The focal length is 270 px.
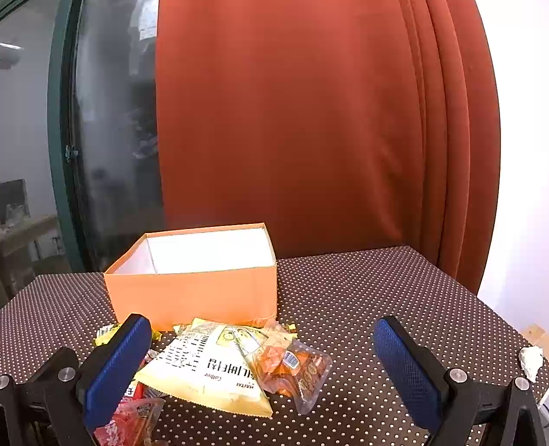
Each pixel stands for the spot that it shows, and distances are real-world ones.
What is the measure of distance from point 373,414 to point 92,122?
986 mm

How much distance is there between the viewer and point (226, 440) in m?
0.21

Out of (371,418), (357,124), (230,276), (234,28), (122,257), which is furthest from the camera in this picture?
(357,124)

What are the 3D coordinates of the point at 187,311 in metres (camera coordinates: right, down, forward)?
(-0.137, 0.139, 0.392)

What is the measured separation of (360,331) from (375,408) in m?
0.15

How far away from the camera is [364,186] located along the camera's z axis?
657mm

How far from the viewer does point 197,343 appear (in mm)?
269

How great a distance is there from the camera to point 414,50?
54.1 centimetres

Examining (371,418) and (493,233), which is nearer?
(371,418)

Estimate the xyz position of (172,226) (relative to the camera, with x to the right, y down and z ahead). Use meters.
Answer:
(-0.245, 0.006, 0.617)

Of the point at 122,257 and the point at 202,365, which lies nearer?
the point at 202,365

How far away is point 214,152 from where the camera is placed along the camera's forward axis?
57.7 centimetres

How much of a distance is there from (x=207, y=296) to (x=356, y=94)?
0.55m

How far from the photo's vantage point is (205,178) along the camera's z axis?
1.946ft

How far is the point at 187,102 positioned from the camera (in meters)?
0.53

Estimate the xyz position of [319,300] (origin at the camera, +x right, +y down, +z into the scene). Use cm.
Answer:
(8.7, 14.5, 49.2)

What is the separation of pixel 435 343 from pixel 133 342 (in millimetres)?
425

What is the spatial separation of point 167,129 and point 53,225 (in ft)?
2.18

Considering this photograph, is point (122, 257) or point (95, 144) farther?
point (95, 144)

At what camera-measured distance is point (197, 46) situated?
1.606ft

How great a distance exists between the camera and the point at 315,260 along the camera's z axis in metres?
0.67

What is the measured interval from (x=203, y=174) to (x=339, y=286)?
0.38 metres

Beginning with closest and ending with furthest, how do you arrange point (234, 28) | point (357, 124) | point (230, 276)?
point (230, 276)
point (234, 28)
point (357, 124)
